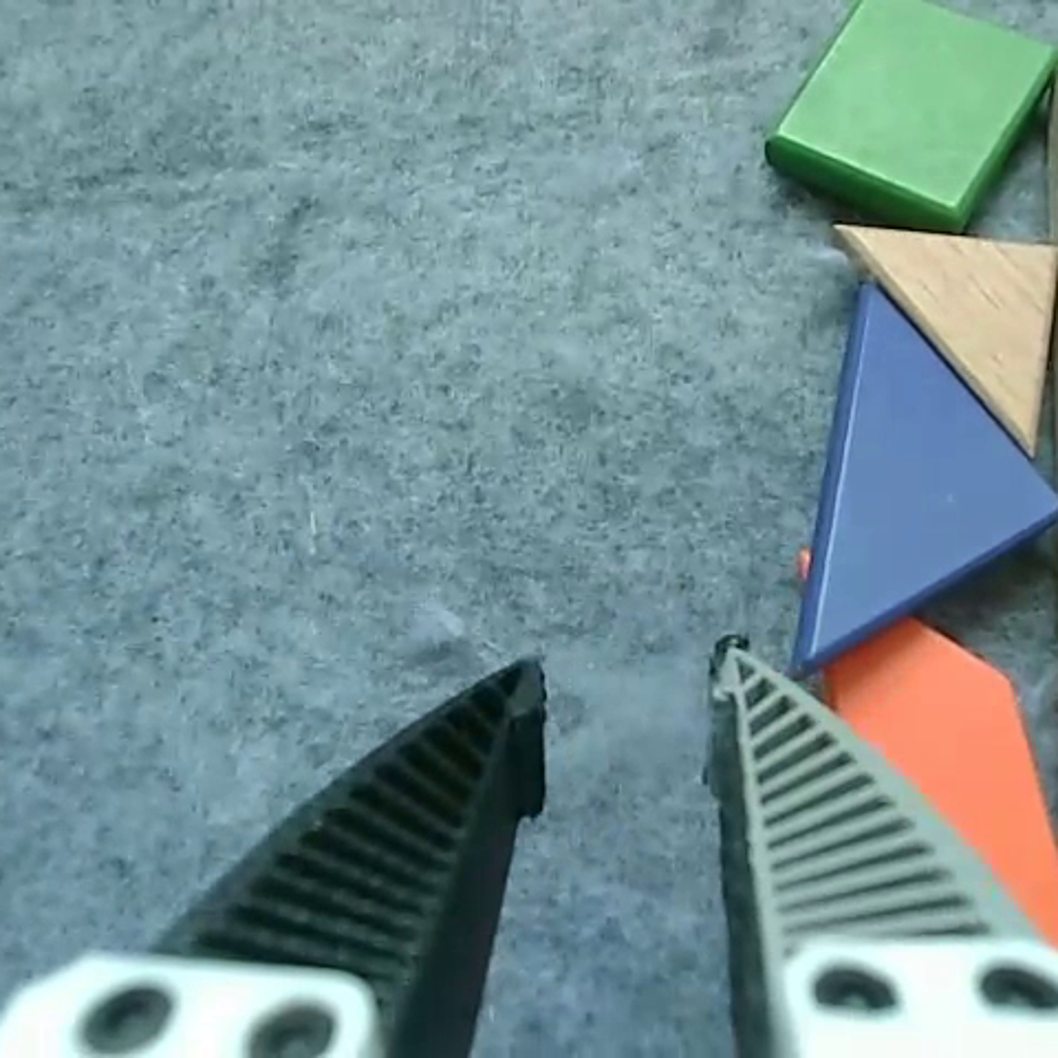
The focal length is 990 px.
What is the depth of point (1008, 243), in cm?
15.2
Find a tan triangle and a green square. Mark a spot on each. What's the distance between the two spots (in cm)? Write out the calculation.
Tan triangle: at (981, 309), depth ~ 15.0 cm
Green square: at (913, 98), depth ~ 16.0 cm
Offset in the image plane ~ 3.7 cm
Depth offset = 16.0 - 15.0 = 1.0 cm
Straight-line distance = sqrt(offset in the image plane**2 + depth offset**2) = sqrt(3.7**2 + 1.0**2) = 3.8 cm
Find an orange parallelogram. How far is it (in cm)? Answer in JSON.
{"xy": [968, 748], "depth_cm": 13.5}
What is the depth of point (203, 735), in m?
0.17
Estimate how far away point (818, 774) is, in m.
0.10
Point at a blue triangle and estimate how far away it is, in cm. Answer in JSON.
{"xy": [913, 488], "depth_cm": 14.3}
